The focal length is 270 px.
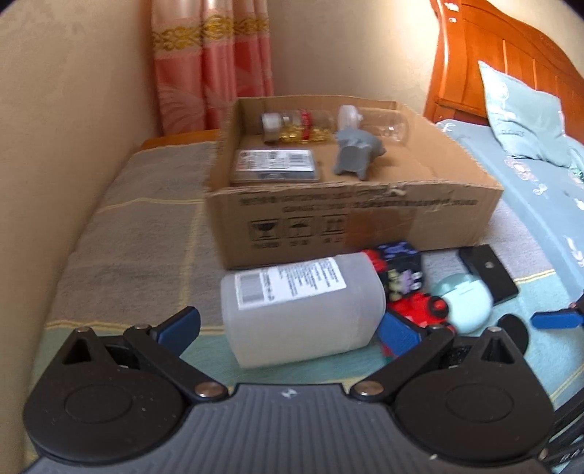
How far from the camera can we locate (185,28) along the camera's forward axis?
0.337 meters

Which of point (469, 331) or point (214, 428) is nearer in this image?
point (214, 428)

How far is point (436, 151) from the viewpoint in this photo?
0.283 m

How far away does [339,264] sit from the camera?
0.144 metres

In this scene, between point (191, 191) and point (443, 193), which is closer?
point (443, 193)

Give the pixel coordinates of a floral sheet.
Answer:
(540, 190)

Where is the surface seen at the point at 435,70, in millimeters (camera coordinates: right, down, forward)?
(583, -692, 798)

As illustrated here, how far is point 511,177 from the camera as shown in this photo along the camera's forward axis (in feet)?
1.974

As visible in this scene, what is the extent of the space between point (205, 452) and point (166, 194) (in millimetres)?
289

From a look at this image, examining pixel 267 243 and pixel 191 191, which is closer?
pixel 267 243

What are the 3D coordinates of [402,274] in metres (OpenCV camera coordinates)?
(0.075, 0.019, 0.168)

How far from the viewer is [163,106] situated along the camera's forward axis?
1.504 ft

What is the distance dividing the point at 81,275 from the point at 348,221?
0.791 ft

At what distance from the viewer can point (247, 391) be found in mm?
56

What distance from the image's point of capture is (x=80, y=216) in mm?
248

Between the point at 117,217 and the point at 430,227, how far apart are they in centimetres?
30.9

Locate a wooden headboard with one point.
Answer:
(511, 62)

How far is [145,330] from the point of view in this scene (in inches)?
3.65

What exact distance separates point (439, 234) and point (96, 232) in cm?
33.9
